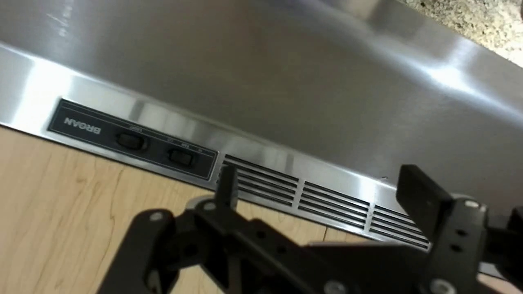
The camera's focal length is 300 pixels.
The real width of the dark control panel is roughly 3.1 cm.
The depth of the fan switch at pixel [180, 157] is 28.5 cm.
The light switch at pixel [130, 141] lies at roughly 27.6 cm from the camera.
